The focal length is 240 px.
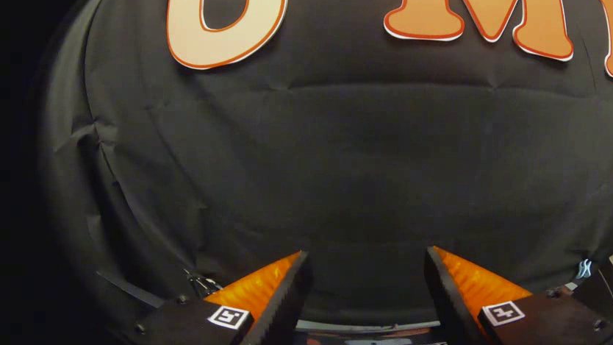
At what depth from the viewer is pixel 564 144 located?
0.249 meters

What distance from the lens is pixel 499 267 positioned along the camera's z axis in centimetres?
47.1

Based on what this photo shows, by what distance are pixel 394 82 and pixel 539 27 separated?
290 mm

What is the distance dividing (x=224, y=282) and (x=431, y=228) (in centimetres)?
72.3

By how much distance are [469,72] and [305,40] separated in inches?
9.79

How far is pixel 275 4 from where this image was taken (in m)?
0.265

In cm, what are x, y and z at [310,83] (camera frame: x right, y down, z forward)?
(0.0, -15.1, 33.3)

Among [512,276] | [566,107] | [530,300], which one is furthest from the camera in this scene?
[512,276]

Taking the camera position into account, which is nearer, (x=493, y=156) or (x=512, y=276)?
(x=493, y=156)

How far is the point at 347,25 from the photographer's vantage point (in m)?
0.265

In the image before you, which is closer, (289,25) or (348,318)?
(289,25)

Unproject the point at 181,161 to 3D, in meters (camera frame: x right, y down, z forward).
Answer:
(-0.313, -0.023, 0.523)

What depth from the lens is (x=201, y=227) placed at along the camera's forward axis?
671 millimetres

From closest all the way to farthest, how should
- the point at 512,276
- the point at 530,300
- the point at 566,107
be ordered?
the point at 530,300, the point at 566,107, the point at 512,276

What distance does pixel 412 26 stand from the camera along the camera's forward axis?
0.780 ft

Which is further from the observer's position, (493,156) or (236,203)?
(236,203)

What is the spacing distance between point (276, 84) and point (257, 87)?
0.116ft

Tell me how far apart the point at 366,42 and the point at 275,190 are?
0.352 metres

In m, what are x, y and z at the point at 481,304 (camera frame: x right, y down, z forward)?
(0.067, 0.068, 0.064)

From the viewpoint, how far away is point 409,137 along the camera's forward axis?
34.2cm

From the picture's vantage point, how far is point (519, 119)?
0.263 m

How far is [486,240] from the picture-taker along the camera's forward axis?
0.428 metres

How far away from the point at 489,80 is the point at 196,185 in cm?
66.7
